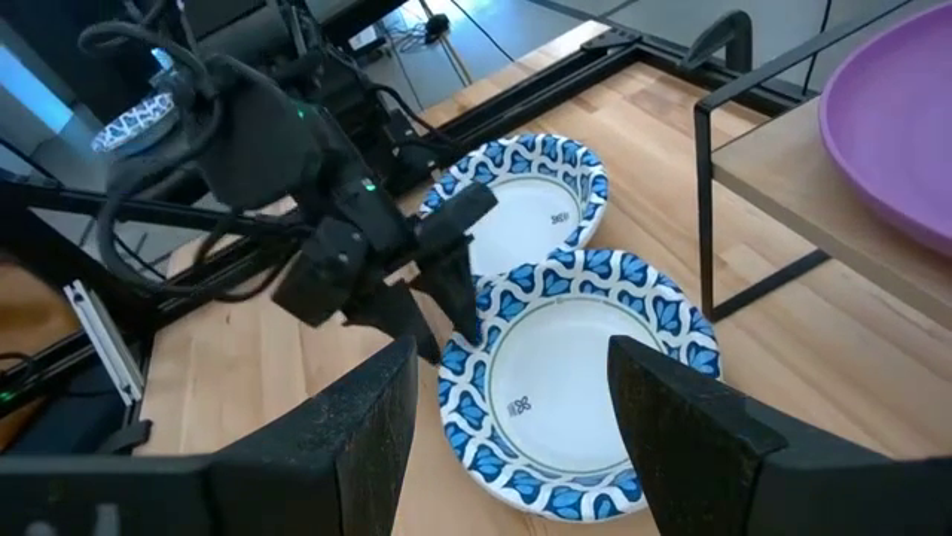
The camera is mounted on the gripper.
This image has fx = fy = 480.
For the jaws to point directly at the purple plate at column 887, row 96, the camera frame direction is up.
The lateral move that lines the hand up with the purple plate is 0.182 metres right.
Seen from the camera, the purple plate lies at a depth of 0.222 metres.
